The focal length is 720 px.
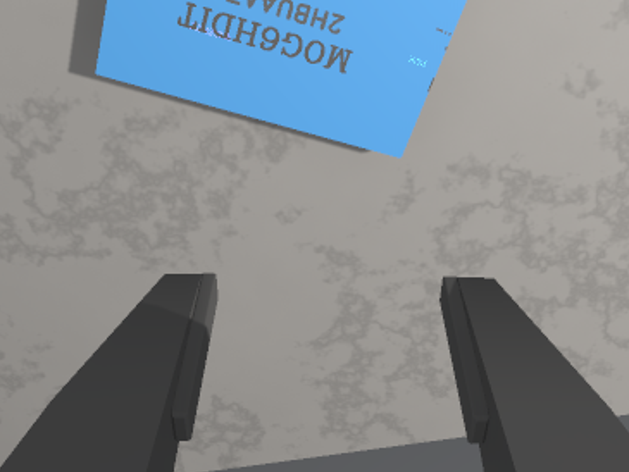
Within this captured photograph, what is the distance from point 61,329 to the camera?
0.443m

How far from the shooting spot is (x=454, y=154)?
1.219 ft

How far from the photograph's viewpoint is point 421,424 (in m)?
0.489

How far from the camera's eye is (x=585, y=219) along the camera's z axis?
0.394 m

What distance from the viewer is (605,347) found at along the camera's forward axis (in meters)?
0.448

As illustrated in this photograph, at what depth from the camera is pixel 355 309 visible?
0.432 metres

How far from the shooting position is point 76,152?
0.373 metres

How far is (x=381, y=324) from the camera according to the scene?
43.9cm
